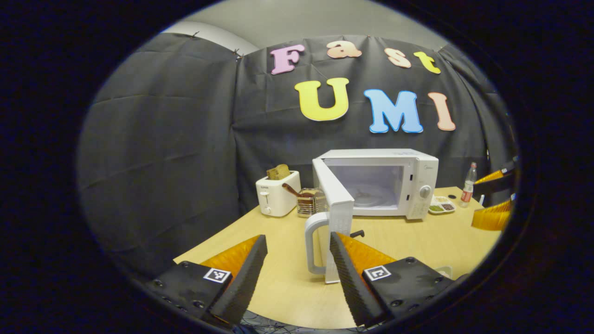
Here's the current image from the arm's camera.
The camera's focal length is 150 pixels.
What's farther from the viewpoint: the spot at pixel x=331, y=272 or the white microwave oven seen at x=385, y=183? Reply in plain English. Looks like the white microwave oven seen at x=385, y=183.
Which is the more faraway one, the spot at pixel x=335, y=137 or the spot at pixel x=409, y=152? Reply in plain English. The spot at pixel x=335, y=137 is the more distant one.
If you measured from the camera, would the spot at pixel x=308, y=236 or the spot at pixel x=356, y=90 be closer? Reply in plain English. Should be the spot at pixel x=308, y=236.
